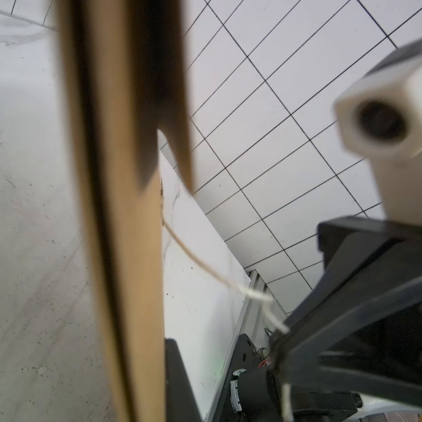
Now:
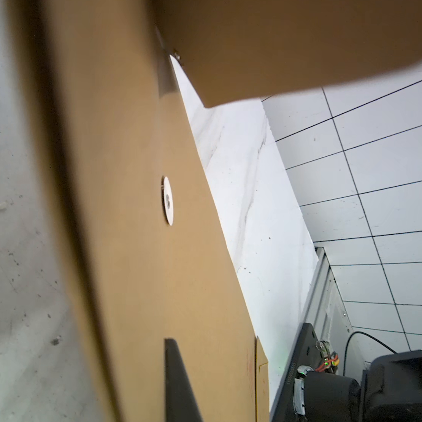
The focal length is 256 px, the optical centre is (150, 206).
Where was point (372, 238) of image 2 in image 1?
[284, 251]
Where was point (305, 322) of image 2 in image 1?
[240, 334]
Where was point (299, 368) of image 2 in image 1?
[235, 372]
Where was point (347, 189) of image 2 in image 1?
[253, 218]
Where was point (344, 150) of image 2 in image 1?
[241, 189]
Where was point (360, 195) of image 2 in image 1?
[263, 219]
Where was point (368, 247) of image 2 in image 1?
[285, 260]
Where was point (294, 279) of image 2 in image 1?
[224, 299]
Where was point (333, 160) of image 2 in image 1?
[236, 198]
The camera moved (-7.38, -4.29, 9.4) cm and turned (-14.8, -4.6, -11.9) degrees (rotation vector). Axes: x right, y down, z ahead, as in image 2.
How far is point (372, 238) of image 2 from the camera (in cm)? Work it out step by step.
Same point in image 1: (284, 251)
Lens distortion: small
Corrected for the turn = (284, 251) rotated by (14.8, 4.6, 11.9) degrees = (302, 215)
Disparity in x = 302 − 372 = -70 px
Pixels from centre = 302 − 150 = 152 px
Depth = (focal length × move right − pixels from centre × move ahead) ÷ disparity = (256 × (-7.38) − 152 × 9.4) ÷ (-70) = (-1889.28 − 1428.8) ÷ (-70) = -3318.08 ÷ (-70) = 47.4 cm
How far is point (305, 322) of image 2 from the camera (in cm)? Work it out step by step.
Same point in image 1: (240, 334)
Lens distortion: small, but non-square pixels can throw off triangulation
Depth ≈ 40.6 cm
